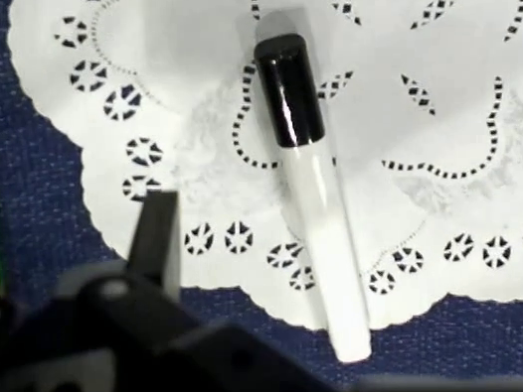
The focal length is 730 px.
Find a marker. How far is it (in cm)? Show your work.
Location: (316, 205)
Edges: (294, 203), (340, 192)
Size in pixels = √((340 − 294)² + (203 − 192)²) = 47 px
Actual size ≈ 1.7 cm
Distance = focal length × actual size ÷ size in pixels = 730 × 1.7 ÷ 47 = 26.4 cm
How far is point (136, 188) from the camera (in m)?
0.261
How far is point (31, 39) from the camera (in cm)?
23.3
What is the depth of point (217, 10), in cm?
23.8
